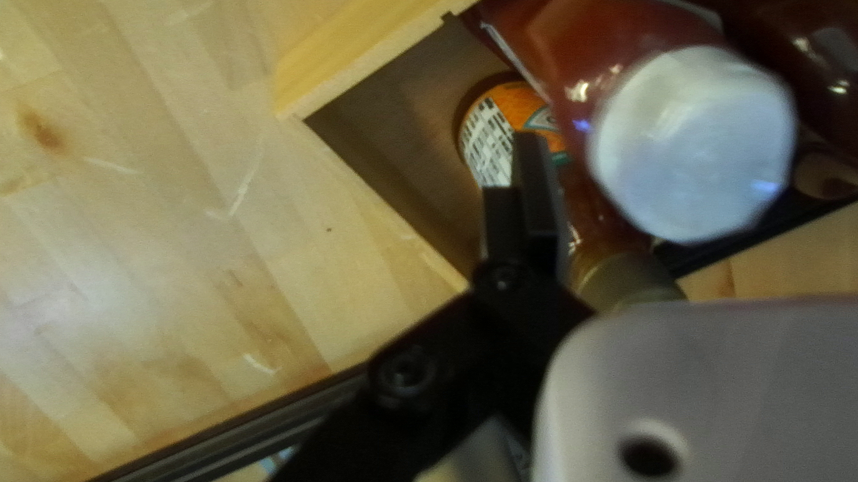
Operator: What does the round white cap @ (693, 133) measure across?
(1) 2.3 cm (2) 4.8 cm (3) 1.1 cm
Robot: 2
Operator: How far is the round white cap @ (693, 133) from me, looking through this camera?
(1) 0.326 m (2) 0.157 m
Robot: 2
